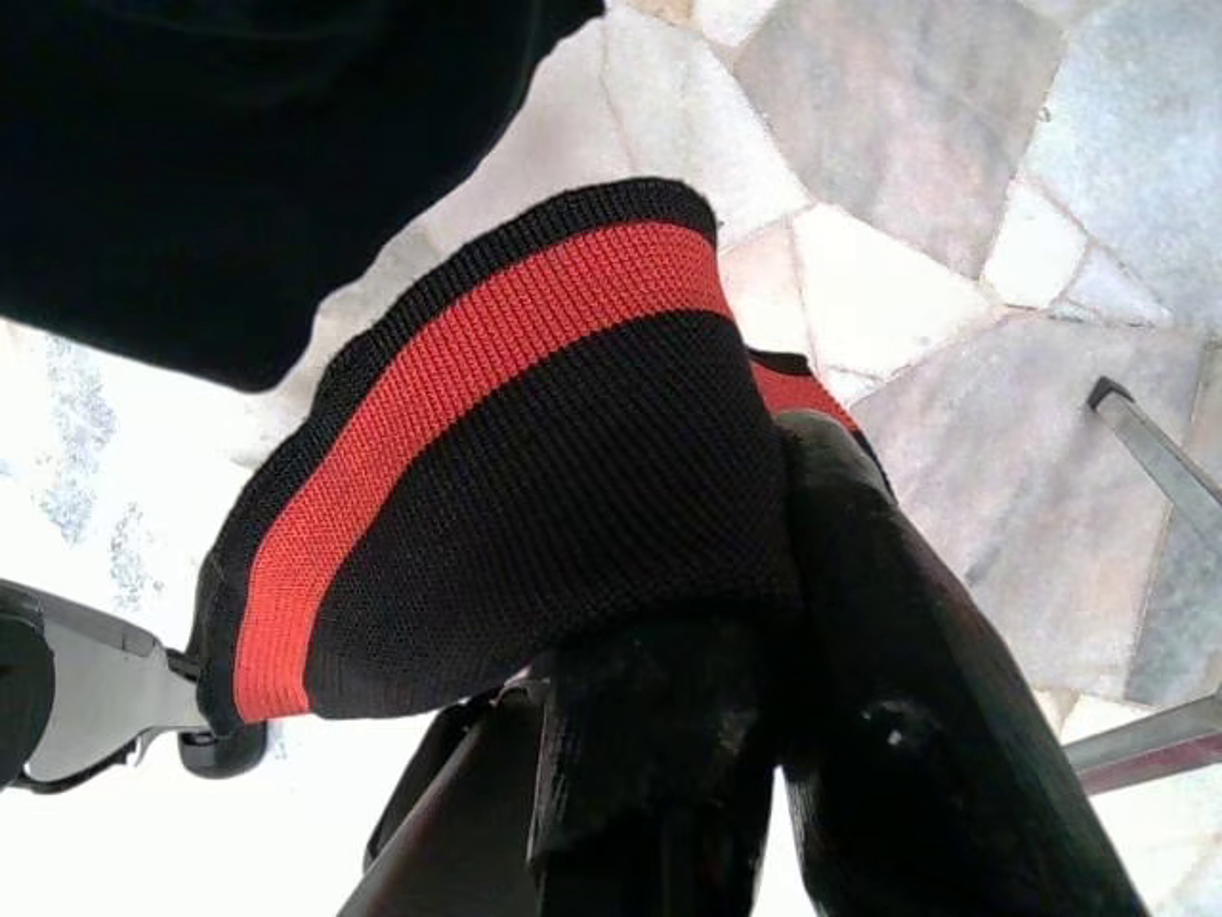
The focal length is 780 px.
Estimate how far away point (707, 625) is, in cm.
5.4
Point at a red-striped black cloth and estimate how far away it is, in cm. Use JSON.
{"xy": [531, 463], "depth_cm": 6.3}
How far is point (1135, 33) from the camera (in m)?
0.721
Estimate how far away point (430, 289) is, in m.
0.069
